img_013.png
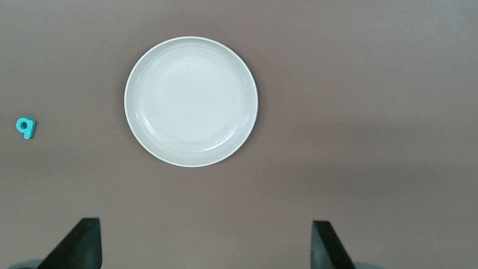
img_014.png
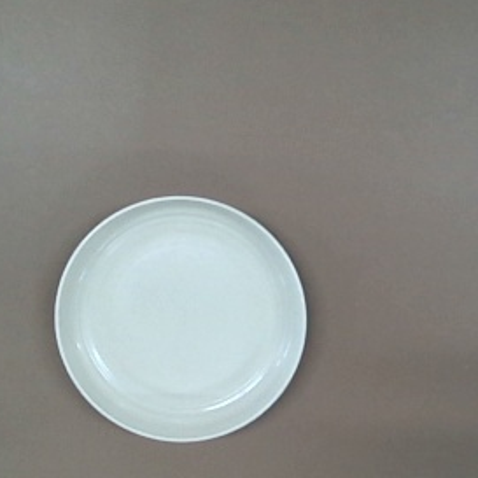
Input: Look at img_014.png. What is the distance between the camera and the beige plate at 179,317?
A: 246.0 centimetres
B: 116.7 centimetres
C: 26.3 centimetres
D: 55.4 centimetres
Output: D
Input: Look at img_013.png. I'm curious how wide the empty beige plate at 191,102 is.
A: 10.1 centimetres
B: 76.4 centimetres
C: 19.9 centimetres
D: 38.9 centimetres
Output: C
